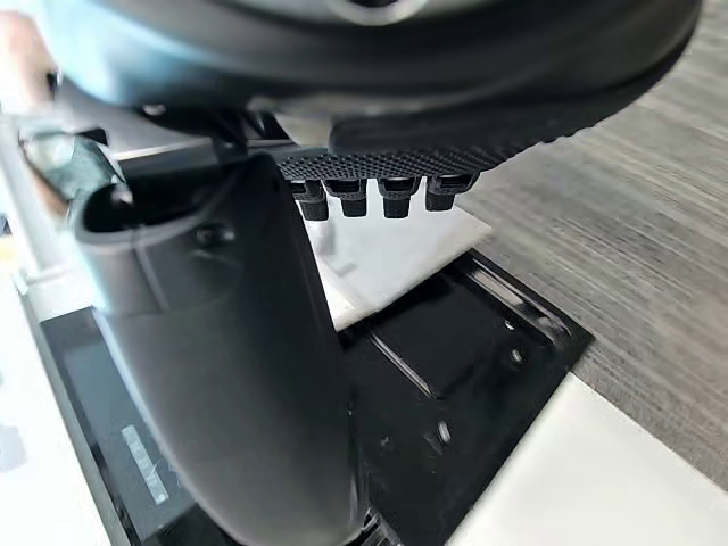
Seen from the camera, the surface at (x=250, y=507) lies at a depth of 62 mm.
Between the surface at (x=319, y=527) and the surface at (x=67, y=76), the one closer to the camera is the surface at (x=67, y=76).
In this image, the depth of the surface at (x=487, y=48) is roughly 42 mm.
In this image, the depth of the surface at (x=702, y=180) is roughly 502 mm.
